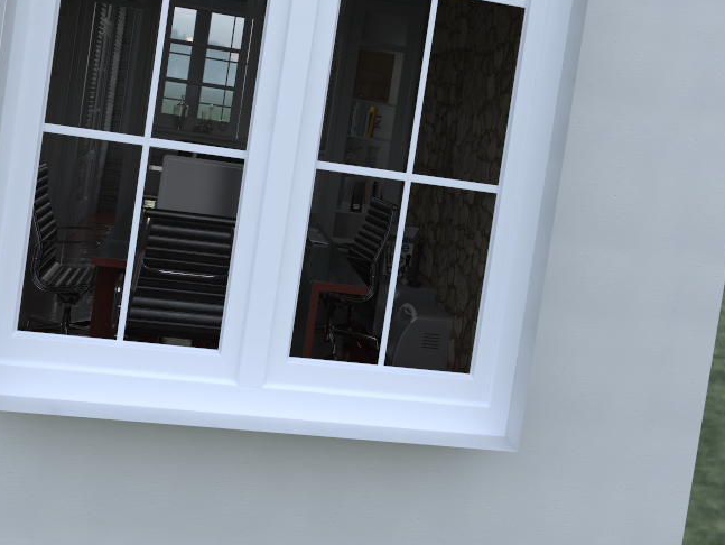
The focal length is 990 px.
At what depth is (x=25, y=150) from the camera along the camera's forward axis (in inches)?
105

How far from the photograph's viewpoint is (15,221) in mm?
2690

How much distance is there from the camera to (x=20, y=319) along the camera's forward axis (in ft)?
20.8

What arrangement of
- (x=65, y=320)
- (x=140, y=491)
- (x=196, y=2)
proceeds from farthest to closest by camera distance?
(x=196, y=2) > (x=65, y=320) > (x=140, y=491)

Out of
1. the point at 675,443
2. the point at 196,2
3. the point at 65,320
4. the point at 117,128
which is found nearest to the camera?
the point at 675,443

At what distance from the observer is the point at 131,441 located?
2.96 m

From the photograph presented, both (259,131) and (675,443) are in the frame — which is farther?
(675,443)

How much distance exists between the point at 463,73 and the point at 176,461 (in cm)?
442

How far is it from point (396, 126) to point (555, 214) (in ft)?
18.1

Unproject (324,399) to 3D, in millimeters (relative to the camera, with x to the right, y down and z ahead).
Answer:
(-106, 358, 2882)

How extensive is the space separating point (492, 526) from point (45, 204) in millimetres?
3495

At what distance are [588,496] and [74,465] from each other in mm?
1566

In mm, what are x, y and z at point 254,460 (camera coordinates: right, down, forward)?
(-315, 549, 3027)

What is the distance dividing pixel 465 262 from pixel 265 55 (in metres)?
3.61

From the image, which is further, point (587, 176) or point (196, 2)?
point (196, 2)

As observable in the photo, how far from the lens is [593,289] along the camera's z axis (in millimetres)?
3088

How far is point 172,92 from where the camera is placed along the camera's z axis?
333 inches

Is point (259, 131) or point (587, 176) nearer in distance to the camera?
point (259, 131)

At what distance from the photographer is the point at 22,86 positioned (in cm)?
262

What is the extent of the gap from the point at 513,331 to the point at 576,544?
30.9 inches

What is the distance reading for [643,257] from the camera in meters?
3.09

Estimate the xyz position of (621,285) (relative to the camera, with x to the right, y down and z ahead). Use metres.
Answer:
(0.81, 0.04, 3.10)

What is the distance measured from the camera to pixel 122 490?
2.98m
